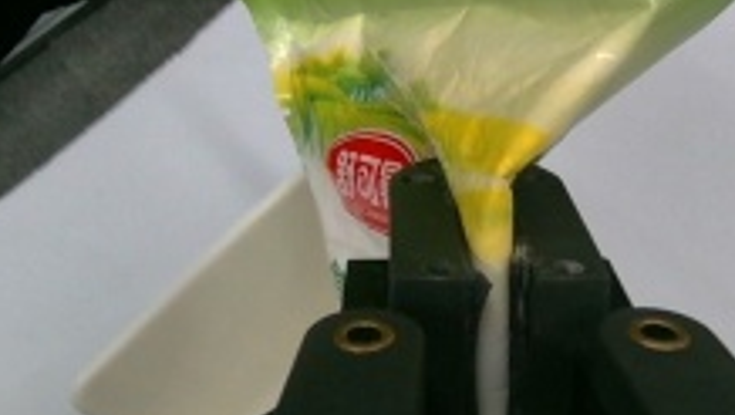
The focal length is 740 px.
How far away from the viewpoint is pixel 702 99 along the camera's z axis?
312 millimetres

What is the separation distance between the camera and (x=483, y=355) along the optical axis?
85mm

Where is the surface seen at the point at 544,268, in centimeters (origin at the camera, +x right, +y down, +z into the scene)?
(1.9, 0.7, 7.9)

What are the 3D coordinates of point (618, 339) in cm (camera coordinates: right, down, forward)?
(2.5, 1.3, 7.0)

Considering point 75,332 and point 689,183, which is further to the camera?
point 75,332

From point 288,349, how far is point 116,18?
1.152m

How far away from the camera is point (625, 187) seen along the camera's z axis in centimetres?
30.5

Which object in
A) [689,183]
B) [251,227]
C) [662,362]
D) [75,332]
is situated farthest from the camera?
[75,332]

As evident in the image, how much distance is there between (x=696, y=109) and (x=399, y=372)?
28.7 cm

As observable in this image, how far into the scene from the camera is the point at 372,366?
0.069 m

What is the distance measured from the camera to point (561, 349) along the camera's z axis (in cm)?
7.8

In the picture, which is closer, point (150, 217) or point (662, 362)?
point (662, 362)

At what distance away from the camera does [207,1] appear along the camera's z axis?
125.7 cm

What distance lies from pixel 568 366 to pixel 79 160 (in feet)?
1.151

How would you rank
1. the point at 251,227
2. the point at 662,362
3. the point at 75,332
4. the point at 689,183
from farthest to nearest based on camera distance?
the point at 75,332, the point at 689,183, the point at 251,227, the point at 662,362

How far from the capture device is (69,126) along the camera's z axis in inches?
47.89

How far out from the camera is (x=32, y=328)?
352mm

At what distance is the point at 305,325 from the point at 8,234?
0.602 feet

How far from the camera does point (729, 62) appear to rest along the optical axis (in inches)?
12.43

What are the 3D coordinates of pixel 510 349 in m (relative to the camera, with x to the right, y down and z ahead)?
(0.017, 0.016, 0.084)

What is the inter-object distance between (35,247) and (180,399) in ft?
0.506

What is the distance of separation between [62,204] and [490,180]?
1.076ft

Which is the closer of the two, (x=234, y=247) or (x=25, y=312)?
(x=234, y=247)
